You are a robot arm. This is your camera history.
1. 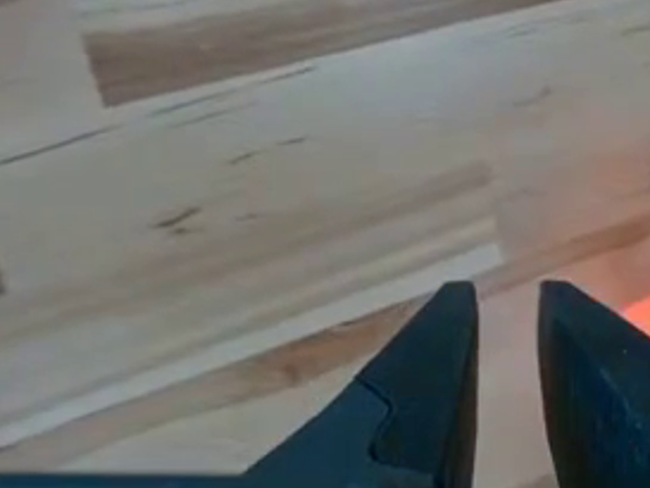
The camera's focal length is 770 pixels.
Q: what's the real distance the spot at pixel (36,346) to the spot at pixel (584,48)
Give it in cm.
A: 20.4
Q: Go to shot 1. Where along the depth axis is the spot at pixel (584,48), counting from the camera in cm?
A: 26.4
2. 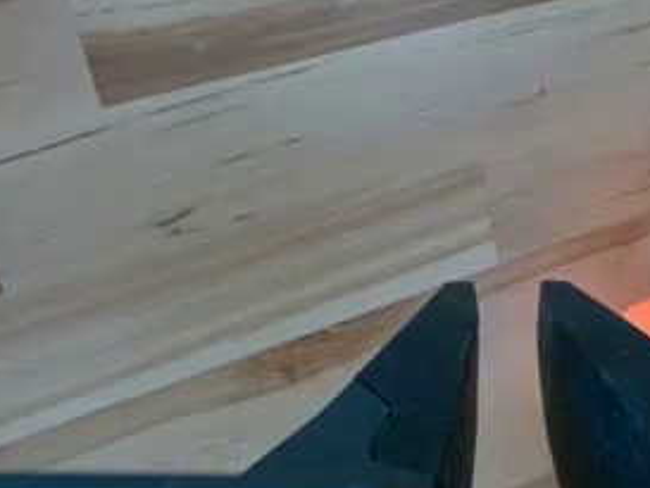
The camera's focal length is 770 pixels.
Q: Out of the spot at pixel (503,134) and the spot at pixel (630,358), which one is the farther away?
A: spot at pixel (503,134)
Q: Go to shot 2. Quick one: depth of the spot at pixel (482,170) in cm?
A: 26.7
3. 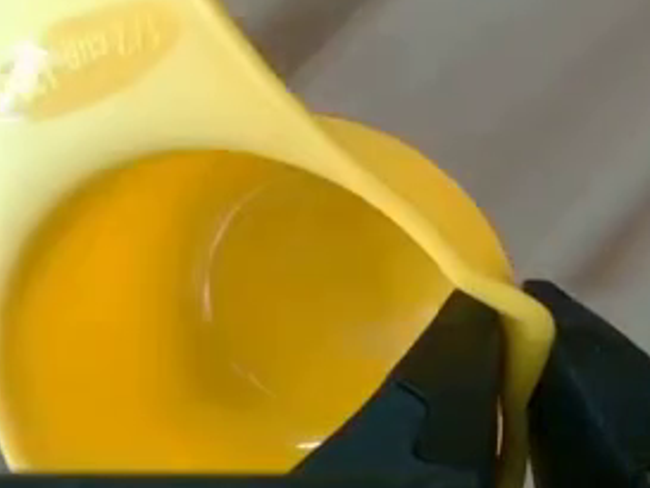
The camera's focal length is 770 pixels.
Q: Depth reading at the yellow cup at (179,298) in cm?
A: 13.0
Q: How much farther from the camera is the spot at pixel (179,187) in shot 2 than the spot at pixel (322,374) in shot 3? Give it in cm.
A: 10.8
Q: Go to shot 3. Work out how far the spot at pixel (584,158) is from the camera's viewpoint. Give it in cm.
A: 20.5
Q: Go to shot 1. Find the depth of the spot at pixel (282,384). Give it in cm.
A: 26.8
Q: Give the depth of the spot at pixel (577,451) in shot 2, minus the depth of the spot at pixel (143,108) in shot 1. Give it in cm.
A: -14.8
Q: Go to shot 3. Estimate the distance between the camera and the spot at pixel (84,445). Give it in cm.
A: 11.7
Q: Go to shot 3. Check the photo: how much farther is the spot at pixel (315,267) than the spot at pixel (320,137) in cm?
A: 4.4
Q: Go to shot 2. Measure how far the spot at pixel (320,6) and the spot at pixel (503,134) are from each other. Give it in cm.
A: 7.9
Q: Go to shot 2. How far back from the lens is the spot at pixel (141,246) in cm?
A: 24.4
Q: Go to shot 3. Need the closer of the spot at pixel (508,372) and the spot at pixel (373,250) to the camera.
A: spot at pixel (508,372)
